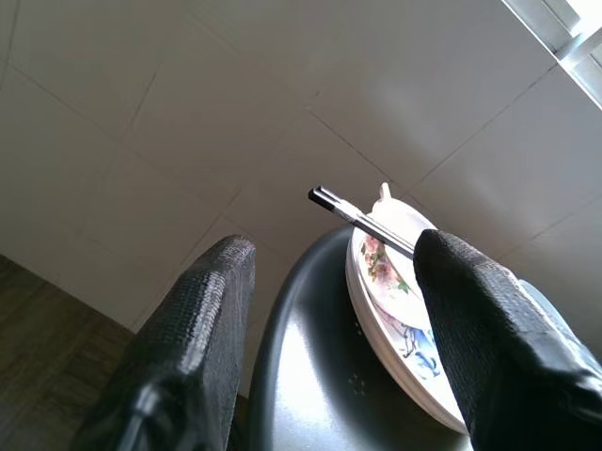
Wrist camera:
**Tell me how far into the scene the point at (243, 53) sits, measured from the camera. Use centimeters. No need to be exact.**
Roughly 46 cm

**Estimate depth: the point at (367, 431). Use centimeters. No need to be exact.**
Roughly 24 cm

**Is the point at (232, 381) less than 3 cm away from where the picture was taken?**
No

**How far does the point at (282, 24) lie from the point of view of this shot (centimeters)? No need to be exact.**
Roughly 44 cm

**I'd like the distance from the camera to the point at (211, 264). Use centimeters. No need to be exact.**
Roughly 8 cm

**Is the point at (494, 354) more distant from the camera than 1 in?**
Yes

